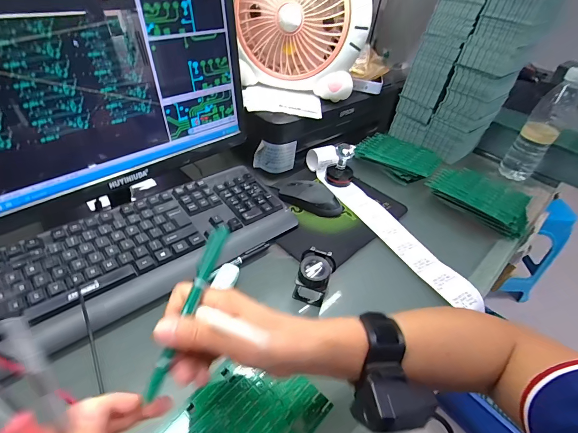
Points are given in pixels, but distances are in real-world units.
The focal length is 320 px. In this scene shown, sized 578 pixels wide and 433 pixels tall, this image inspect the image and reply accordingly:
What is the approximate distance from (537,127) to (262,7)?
1.893ft

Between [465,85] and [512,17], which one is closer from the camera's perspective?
[512,17]

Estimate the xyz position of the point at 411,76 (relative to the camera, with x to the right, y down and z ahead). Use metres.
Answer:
(0.281, -0.323, 0.733)

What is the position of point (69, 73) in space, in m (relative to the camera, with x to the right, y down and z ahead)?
(-0.253, -0.165, 0.365)

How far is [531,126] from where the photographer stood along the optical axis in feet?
2.116

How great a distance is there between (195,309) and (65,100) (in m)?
0.308

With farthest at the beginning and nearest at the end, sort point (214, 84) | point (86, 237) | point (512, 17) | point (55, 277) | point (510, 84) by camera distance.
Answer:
1. point (510, 84)
2. point (512, 17)
3. point (214, 84)
4. point (86, 237)
5. point (55, 277)

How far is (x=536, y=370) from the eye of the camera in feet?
0.946

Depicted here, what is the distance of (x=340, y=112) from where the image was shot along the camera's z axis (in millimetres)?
660

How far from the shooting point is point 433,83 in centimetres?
70.7

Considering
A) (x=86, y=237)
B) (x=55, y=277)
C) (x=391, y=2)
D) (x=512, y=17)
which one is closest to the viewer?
(x=55, y=277)

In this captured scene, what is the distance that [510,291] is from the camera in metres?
1.312

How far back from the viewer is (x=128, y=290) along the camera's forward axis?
387 mm

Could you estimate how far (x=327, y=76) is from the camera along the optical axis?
0.595 meters

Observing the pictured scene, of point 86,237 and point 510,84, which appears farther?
point 510,84

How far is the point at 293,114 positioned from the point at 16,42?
1.227 ft

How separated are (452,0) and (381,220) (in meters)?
0.460

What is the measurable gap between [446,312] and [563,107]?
2.027ft

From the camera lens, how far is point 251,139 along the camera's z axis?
0.585 metres

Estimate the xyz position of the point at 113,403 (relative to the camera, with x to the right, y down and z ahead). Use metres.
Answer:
(-0.121, 0.129, 0.218)

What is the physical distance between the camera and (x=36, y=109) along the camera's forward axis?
0.357 meters

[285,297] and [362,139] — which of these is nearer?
[285,297]

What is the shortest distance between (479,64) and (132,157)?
0.665m
